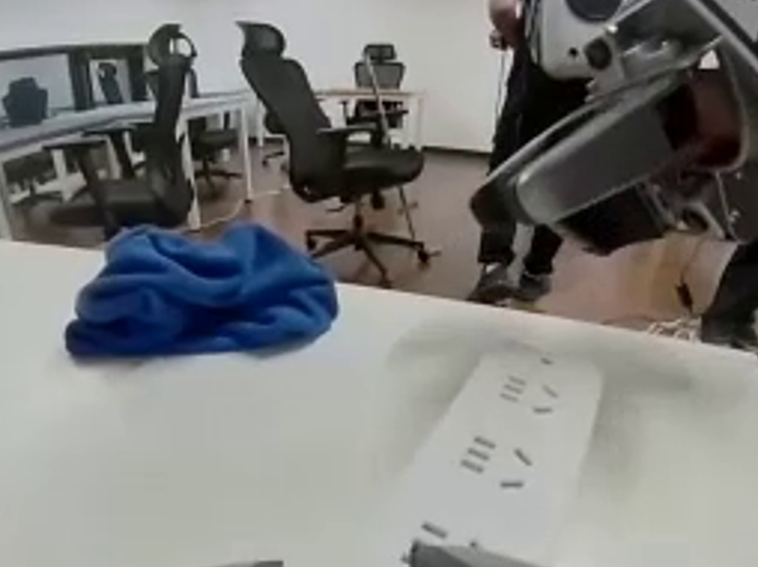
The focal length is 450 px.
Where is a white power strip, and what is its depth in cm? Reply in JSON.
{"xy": [475, 487], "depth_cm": 17.9}
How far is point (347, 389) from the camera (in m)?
0.235
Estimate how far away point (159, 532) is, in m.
0.158
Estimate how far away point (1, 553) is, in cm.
14.2
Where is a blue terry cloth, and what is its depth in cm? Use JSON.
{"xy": [165, 296], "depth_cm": 24.2}
